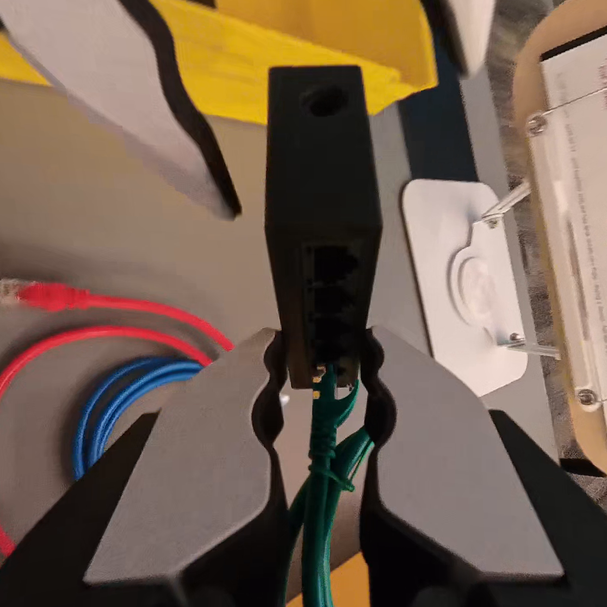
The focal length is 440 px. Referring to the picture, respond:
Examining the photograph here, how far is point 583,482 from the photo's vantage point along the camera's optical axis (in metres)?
1.92

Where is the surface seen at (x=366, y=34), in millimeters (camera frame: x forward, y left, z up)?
(350, -49, 194)

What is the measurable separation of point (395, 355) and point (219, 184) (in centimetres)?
6.1

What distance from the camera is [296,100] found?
0.356 ft

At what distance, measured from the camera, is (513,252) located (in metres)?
0.52

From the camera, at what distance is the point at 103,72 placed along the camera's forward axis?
96mm

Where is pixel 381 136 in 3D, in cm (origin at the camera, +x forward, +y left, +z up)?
(42.7, -7.5, 15.1)

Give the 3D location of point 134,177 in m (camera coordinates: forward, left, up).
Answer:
(0.291, 0.103, 0.074)

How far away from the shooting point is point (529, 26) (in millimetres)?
2343

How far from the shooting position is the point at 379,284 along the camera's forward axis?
1.288 feet

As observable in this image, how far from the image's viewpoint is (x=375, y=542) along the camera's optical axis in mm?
68

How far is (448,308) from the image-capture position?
435mm

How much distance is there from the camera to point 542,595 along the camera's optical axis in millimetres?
54
